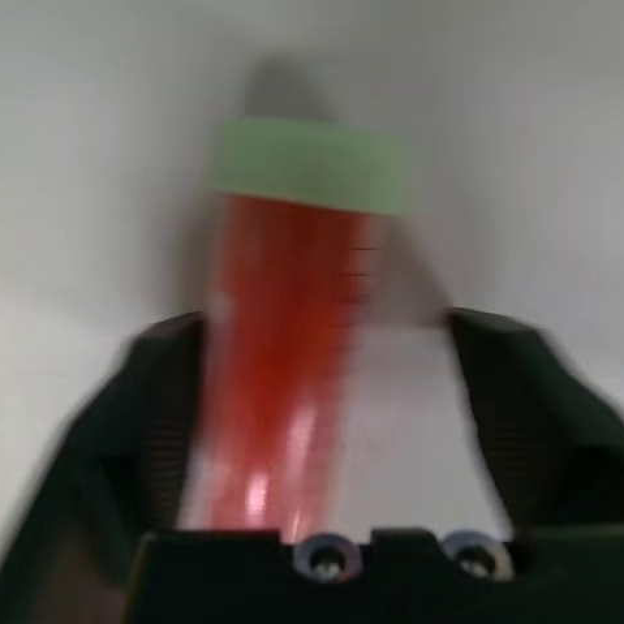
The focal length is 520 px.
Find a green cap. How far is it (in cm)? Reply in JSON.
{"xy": [279, 159], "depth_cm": 8.2}
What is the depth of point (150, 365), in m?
0.082
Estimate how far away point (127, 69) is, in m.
0.103
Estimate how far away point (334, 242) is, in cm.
8.8
